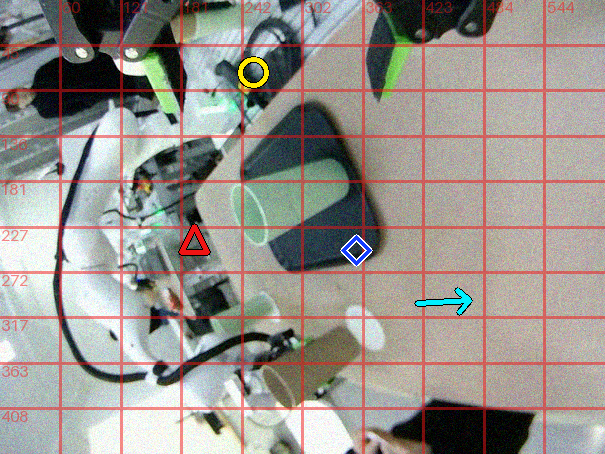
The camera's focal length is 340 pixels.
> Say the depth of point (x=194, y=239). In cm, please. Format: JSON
{"estimate_cm": 245.4}
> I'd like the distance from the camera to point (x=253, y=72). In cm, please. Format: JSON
{"estimate_cm": 83.1}
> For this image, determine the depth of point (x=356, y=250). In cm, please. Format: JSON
{"estimate_cm": 55.4}
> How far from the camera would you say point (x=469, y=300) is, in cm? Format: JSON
{"estimate_cm": 40.9}
